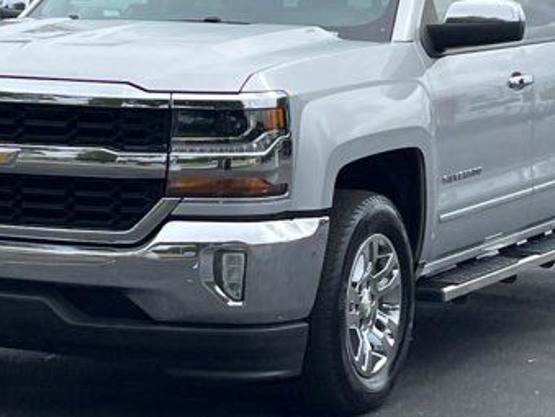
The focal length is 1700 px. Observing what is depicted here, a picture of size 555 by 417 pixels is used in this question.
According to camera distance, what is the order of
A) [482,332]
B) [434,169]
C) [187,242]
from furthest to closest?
[482,332] > [434,169] > [187,242]

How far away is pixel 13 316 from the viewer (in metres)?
5.68

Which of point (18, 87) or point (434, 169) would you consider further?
point (434, 169)

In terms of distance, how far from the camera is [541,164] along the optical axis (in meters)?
7.88

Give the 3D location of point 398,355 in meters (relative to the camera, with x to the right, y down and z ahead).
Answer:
(0.46, 0.56, 6.52)

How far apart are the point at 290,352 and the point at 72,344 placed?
0.74m

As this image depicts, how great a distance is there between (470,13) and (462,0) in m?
0.38

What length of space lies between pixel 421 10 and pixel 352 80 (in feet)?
2.85

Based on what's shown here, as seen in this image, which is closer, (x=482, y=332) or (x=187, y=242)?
(x=187, y=242)

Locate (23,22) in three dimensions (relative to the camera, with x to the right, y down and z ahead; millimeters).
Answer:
(-1071, -787, 7128)

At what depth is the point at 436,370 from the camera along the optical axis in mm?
7273

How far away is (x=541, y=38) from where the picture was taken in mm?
8131

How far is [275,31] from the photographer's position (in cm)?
655

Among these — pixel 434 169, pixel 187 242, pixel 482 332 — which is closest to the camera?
pixel 187 242

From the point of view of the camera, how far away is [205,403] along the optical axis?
256 inches

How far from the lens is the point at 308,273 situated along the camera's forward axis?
582 centimetres

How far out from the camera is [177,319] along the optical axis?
5.63m

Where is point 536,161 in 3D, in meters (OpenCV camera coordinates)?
(1.19, -0.22, 7.82)

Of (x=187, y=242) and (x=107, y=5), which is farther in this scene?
(x=107, y=5)

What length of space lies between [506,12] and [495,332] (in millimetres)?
1921

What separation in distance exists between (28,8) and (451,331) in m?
2.53

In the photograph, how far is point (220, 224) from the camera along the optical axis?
560 centimetres

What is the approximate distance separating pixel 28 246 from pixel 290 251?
88 centimetres
